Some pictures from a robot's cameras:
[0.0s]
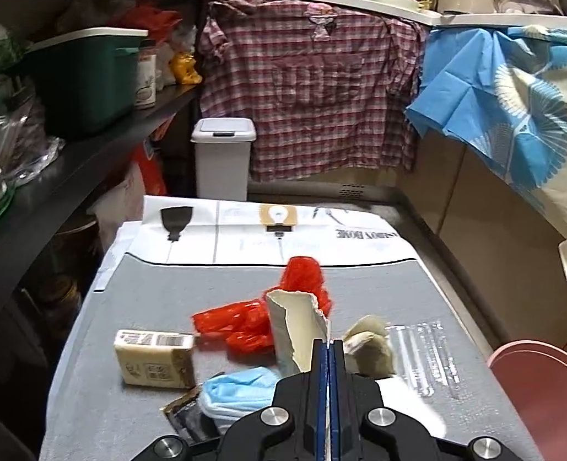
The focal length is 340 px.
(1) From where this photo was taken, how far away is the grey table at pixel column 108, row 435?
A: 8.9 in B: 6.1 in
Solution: A
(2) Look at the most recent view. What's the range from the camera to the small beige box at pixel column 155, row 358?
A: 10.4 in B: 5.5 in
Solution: A
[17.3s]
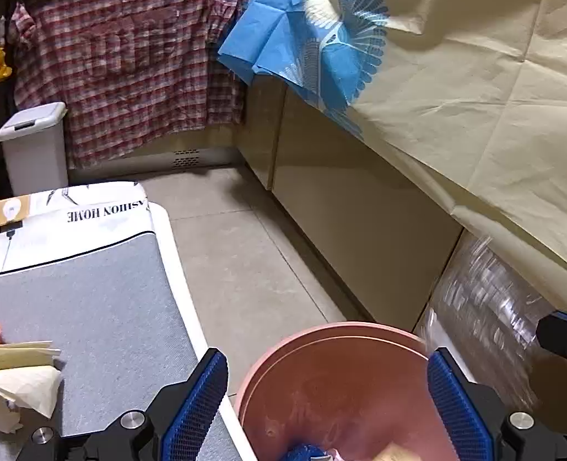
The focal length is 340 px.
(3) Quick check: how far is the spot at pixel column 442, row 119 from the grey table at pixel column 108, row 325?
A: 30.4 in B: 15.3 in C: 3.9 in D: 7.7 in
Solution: B
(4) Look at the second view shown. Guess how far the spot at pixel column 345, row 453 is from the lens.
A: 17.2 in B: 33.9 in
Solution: A
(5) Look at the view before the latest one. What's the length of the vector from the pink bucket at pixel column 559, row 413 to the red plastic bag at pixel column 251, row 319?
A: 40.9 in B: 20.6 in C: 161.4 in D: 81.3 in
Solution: B
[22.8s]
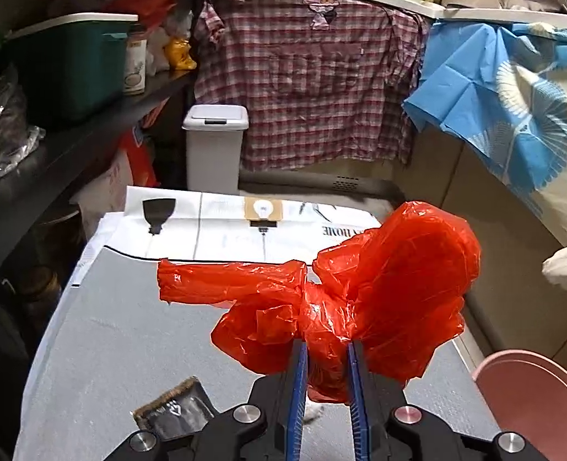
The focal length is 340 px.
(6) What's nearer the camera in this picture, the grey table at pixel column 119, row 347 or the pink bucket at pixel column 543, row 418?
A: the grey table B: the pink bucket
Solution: A
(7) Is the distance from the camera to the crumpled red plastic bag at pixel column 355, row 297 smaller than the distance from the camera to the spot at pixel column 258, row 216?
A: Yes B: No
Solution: A
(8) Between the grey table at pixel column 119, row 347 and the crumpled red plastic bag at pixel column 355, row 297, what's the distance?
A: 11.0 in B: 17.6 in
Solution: A
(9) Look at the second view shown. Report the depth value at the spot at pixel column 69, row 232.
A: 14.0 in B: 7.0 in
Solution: A
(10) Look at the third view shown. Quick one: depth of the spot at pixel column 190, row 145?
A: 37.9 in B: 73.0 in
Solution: A
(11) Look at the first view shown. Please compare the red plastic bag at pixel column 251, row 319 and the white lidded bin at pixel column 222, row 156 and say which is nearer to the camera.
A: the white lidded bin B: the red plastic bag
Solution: B
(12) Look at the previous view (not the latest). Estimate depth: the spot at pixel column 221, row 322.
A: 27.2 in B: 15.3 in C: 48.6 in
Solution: A
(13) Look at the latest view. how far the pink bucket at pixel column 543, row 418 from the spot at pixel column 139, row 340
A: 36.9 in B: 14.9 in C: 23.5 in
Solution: C
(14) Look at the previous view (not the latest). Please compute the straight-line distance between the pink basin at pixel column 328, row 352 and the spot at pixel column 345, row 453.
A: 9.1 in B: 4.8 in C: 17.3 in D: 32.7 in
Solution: A
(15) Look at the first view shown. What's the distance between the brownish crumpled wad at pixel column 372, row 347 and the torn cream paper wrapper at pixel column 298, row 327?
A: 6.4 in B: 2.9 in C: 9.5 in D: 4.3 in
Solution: A
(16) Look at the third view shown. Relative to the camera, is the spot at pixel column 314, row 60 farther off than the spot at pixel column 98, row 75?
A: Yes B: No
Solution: A
